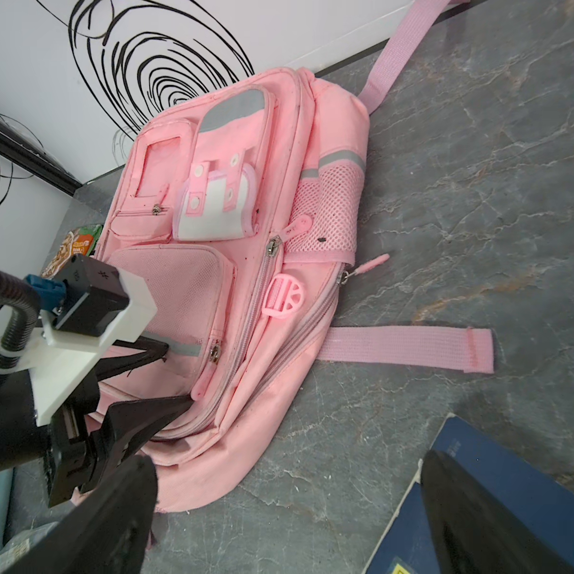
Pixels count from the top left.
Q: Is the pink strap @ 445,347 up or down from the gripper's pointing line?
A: down
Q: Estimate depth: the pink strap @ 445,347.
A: about 8.4 inches
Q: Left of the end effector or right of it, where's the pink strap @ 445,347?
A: right
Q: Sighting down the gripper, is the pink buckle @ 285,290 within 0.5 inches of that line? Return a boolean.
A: false
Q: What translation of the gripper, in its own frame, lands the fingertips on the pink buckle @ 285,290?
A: right 0.1 inches, down 1.1 inches and forward 6.2 inches
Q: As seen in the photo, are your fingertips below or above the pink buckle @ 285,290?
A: below
